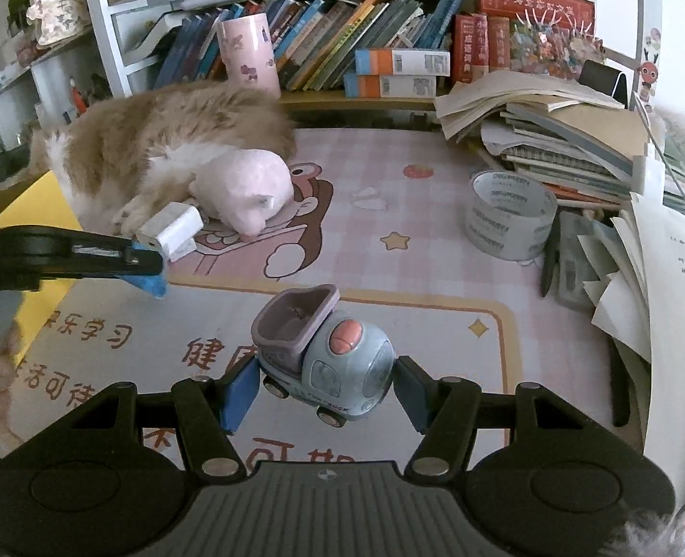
- How far from the camera would you say the spot at pixel (x=619, y=147) is?
- 26.7 centimeters
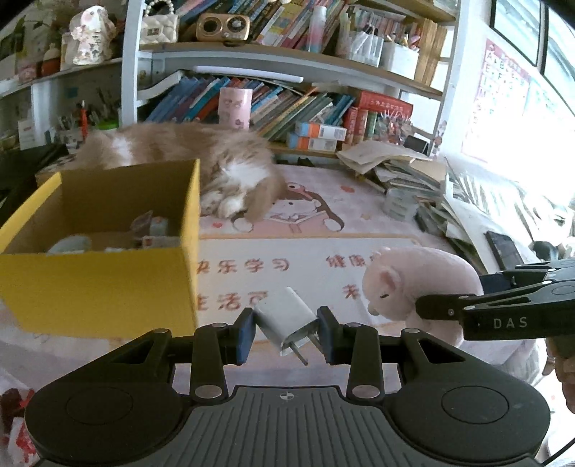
- How far from the camera would you say the spot at pixel (x=314, y=329) is?
- 12.7 centimeters
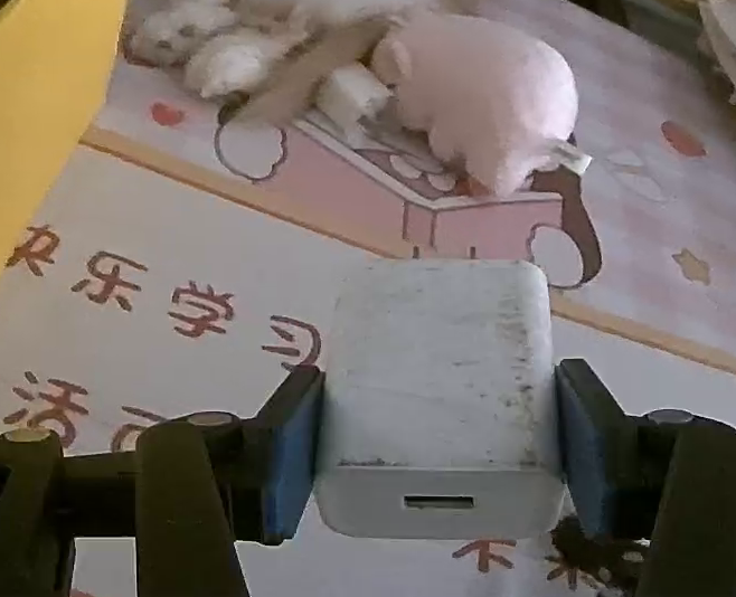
- How far from the camera would you say the spot at pixel (x=637, y=150) is?
- 52.5 centimeters
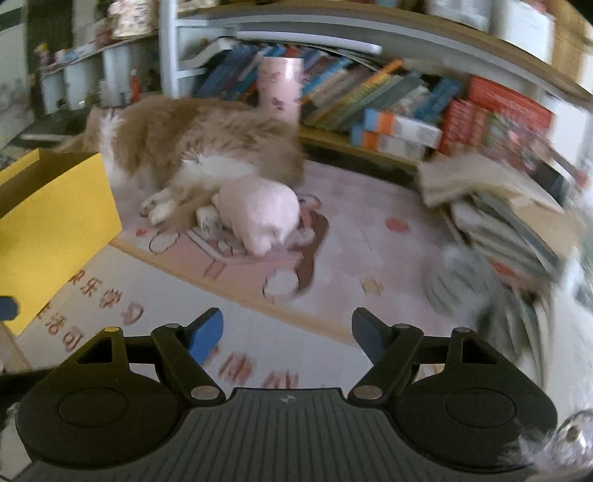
- How far from the camera would you say the spot at pixel (x=121, y=102) is?
- 81.7 centimeters
